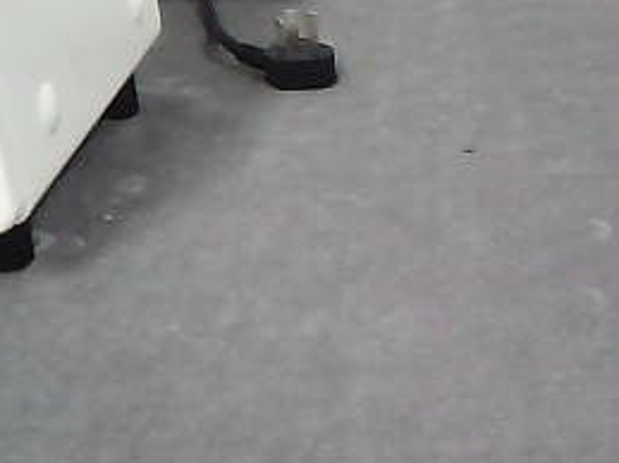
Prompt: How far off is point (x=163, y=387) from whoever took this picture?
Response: 35.0 cm

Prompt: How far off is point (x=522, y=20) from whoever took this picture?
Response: 64.3 cm

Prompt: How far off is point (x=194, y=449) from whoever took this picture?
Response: 32.1 cm

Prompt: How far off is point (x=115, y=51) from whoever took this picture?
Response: 48.4 cm

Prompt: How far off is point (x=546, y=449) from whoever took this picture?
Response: 30.8 cm

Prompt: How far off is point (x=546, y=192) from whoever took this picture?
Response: 45.0 cm

